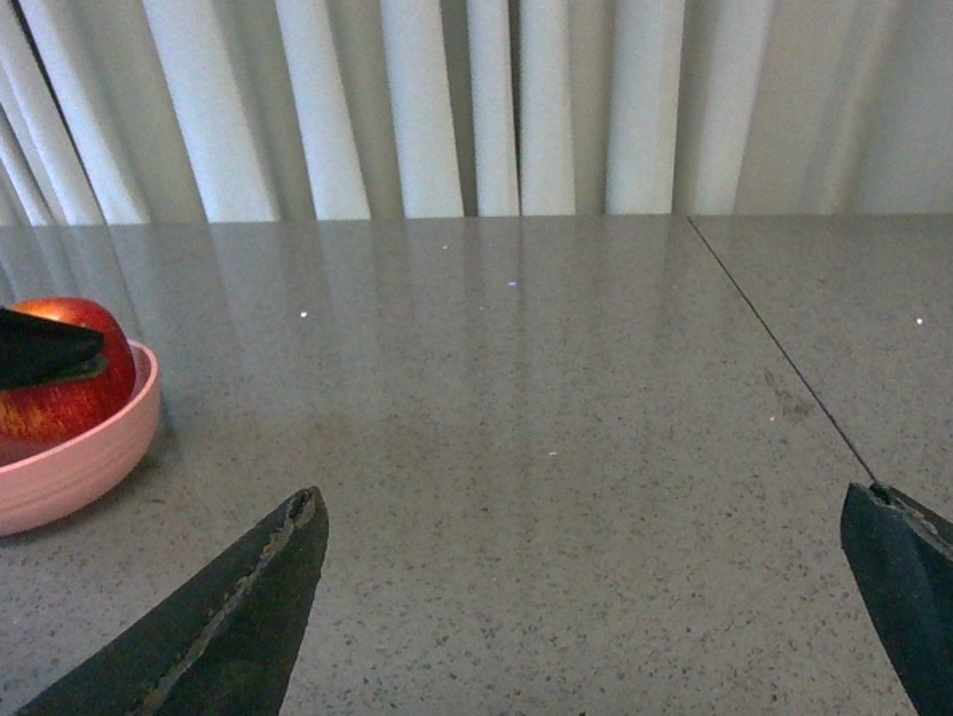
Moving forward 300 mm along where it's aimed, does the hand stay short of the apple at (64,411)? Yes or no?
no
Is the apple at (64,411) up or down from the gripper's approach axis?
down
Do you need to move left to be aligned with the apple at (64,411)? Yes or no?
yes
